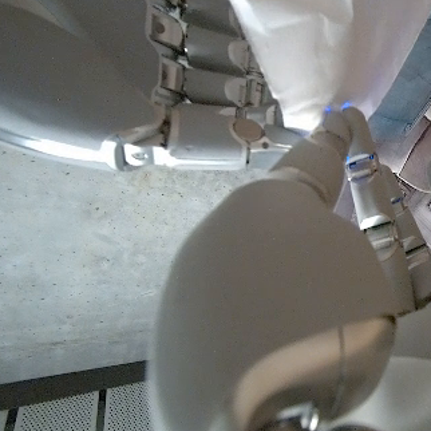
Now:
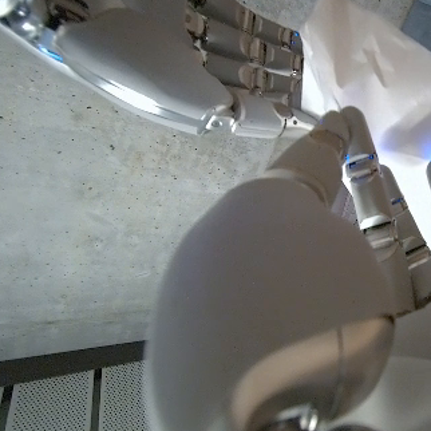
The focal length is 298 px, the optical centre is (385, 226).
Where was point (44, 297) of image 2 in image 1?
[51, 318]
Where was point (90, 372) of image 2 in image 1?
[94, 393]
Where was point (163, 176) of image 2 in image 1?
[170, 194]
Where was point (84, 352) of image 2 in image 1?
[90, 373]
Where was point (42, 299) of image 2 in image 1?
[48, 319]
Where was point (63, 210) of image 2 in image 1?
[70, 231]
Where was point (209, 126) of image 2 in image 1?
moved
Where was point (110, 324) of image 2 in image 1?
[115, 344]
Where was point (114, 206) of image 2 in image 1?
[121, 226]
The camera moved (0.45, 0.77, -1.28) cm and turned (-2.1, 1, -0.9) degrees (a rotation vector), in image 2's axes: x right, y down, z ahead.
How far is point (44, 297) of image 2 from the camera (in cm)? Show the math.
Match in image 1: (51, 318)
Lens distortion: small, but non-square pixels can throw off triangulation
Depth by eye ≈ 88.7 cm
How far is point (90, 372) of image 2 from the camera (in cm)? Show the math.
Match in image 1: (94, 393)
Lens distortion: small, but non-square pixels can throw off triangulation
Depth by eye ≈ 105.4 cm
